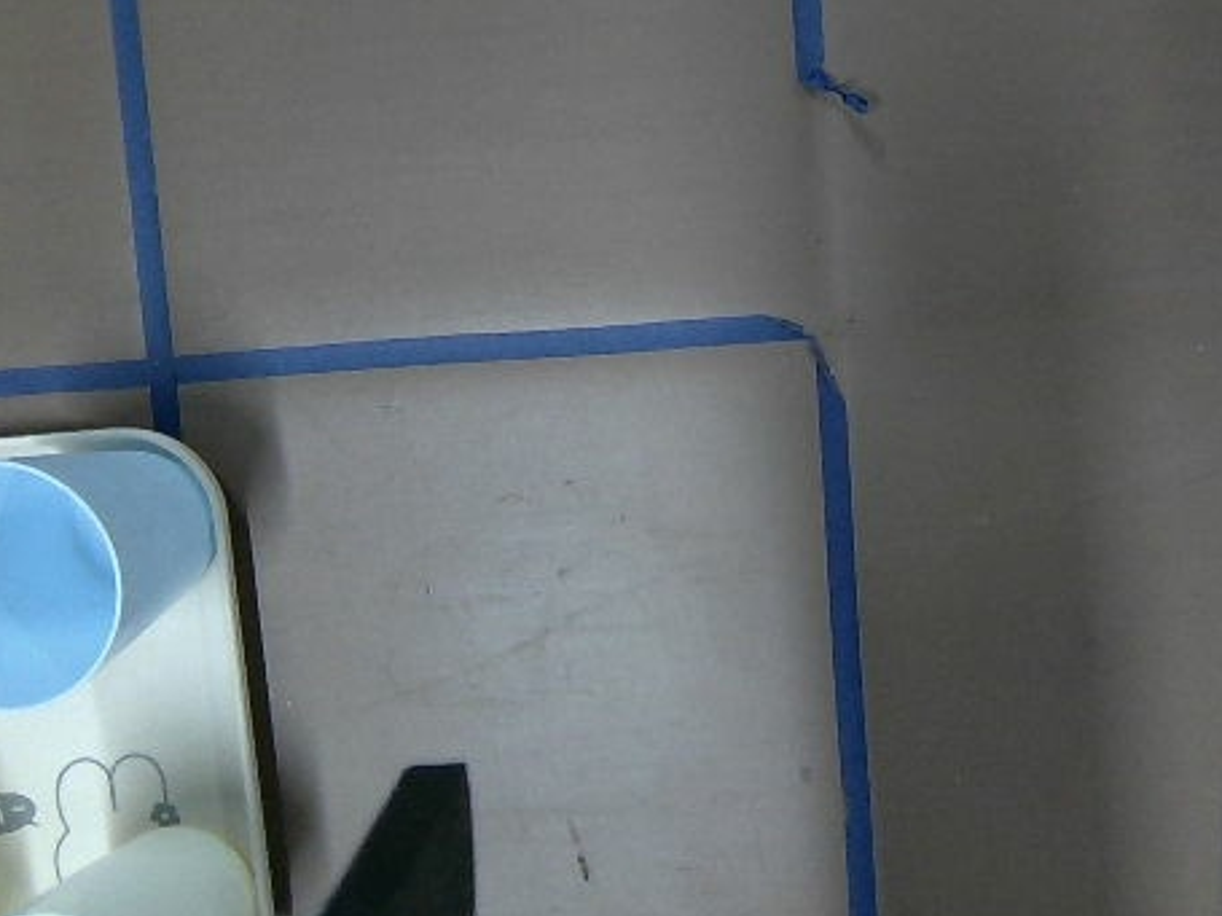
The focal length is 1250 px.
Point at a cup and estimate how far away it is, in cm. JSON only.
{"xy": [41, 562], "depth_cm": 43.5}
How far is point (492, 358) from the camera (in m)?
0.45
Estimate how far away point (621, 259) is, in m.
0.44
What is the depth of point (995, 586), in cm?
44.8
